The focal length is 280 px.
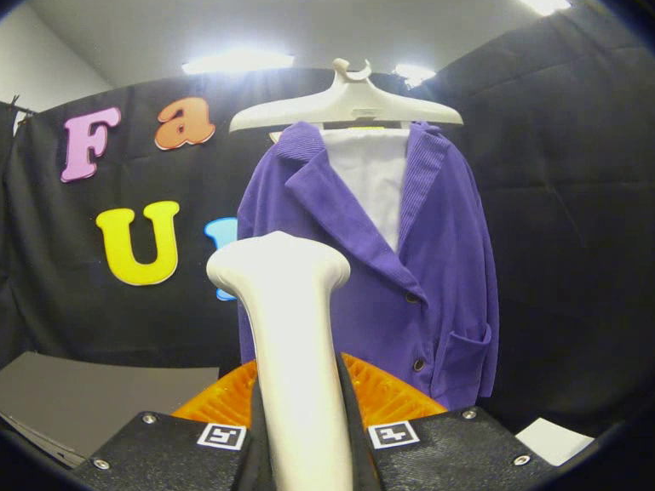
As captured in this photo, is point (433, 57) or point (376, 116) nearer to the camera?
point (376, 116)

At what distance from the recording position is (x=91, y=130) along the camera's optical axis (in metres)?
0.672

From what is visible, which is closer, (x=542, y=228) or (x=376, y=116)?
(x=376, y=116)

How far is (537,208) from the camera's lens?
63.0 centimetres

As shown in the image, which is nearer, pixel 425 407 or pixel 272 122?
pixel 425 407

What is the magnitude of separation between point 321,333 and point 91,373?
528 millimetres

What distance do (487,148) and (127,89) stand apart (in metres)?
1.387

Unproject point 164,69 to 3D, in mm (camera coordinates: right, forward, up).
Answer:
(-1703, 2026, 2182)

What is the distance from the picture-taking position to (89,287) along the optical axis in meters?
0.684

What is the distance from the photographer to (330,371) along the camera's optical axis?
112mm

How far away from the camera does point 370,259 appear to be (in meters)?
0.330

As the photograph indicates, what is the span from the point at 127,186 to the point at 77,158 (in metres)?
0.262

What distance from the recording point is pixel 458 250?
0.382 meters

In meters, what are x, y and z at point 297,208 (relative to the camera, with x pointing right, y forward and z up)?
(-0.037, 0.341, 0.053)

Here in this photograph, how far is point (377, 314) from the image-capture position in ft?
1.174

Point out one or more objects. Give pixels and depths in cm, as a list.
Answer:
- purple corduroy jacket [433,260]: 37.2 cm
- white plastic garment steamer [298,347]: 11.8 cm

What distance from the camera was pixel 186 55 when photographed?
75.10 inches

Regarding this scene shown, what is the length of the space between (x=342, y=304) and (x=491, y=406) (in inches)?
34.63
